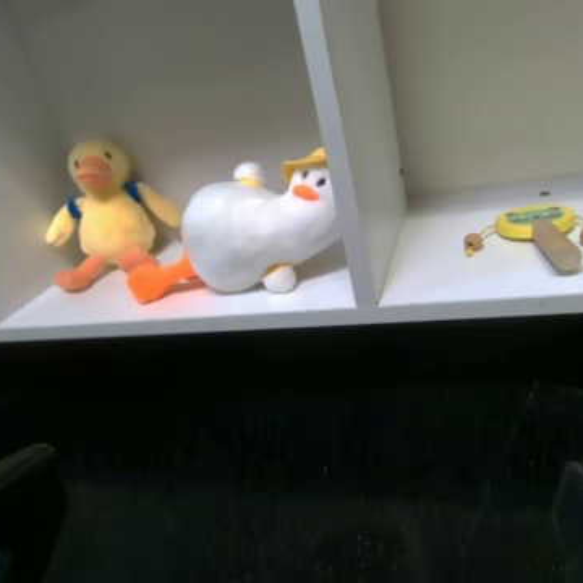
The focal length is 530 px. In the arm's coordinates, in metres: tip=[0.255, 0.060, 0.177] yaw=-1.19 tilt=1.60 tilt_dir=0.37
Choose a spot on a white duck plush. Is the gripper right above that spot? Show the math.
White duck plush: at (256, 229)
Going straight down, the gripper lands: below the image
Error right in the image ≈ -0.051 m
Error up in the image ≈ 0.251 m
Image right, in the arm's axes = (cos(yaw), sin(yaw)) = (cos(-1.19), sin(-1.19)) = (0.372, -0.928)
Image up, in the arm's axes = (-sin(yaw), cos(yaw)) = (0.928, 0.372)
Move = error right · image right + error up · image up = -0.051 · (0.372, -0.928) + 0.251 · (0.928, 0.372) = (0.214, 0.141) m
Goal = tip + move = (0.255, 0.060) + (0.214, 0.141) = (0.469, 0.201) m
Length of the move = √(0.214² + 0.141²) = 0.256 m
Lined up (within 0.02 m)? 0.256 ≥ 0.02, so no
